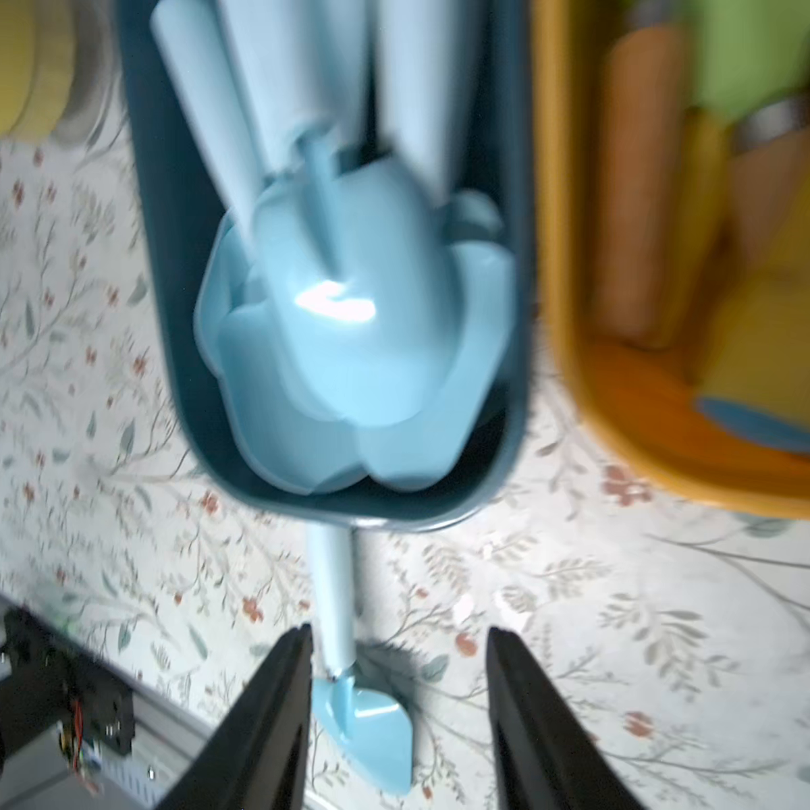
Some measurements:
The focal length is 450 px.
Up/down (gripper camera) from the gripper axis to the dark teal storage box at (x=182, y=204)	up
the dark teal storage box at (x=182, y=204) camera distance	20.9 cm
L/R of the dark teal storage box at (x=182, y=204) w.r.t. gripper	left
